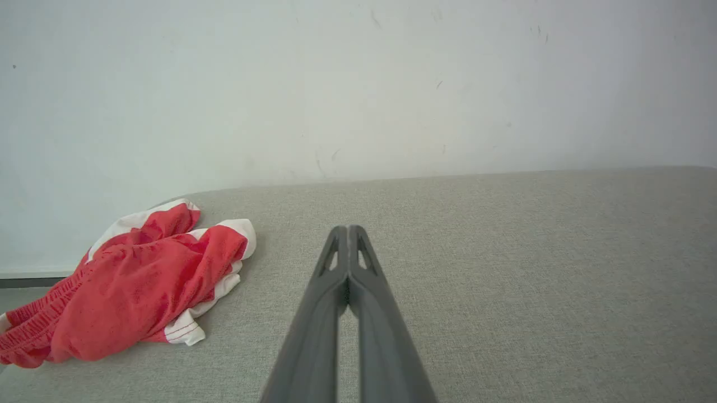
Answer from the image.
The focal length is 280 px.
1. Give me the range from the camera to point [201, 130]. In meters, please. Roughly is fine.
Point [201, 130] sits 0.50 meters from the camera.
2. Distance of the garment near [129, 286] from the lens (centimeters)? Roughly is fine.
The range from the camera to the garment near [129, 286] is 21 centimeters.
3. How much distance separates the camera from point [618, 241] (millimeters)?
The distance between the lens and point [618, 241] is 266 millimeters.
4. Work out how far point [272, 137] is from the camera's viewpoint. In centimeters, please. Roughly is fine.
The range from the camera to point [272, 137] is 52 centimeters.
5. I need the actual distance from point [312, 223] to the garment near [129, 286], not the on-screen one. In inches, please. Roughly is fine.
Between point [312, 223] and the garment near [129, 286], the distance is 8 inches.
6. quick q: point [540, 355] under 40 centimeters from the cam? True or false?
true
